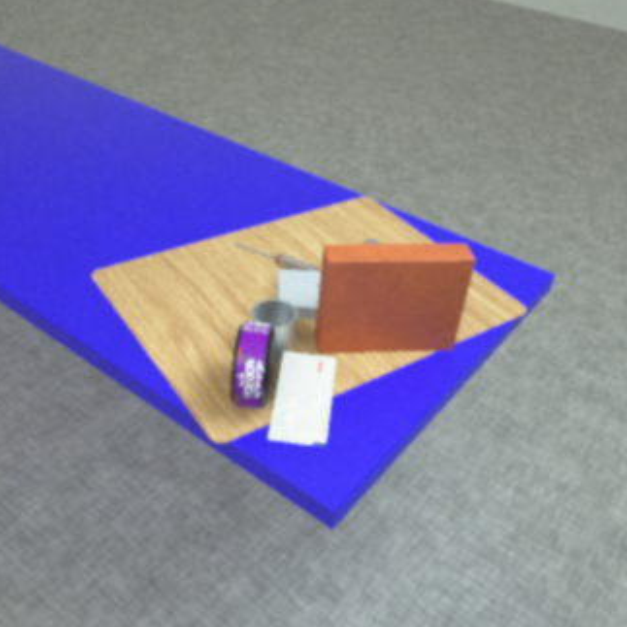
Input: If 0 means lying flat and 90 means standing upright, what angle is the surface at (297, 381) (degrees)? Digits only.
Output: 11
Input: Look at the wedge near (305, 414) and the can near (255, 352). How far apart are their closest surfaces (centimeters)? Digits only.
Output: 0.7
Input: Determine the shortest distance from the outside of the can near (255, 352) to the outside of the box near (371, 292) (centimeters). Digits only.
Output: 6.0
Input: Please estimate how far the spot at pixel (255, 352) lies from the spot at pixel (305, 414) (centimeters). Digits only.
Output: 9.0
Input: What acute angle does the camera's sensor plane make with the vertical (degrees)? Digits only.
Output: 37
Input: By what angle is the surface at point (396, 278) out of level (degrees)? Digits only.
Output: 90
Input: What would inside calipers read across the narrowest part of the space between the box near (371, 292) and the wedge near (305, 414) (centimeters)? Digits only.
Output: 2.7
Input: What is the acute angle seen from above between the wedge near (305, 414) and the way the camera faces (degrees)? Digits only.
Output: 2
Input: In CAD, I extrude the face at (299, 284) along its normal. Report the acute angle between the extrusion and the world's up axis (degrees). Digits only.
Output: 0
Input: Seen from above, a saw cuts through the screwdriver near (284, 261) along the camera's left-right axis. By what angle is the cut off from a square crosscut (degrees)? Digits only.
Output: 67
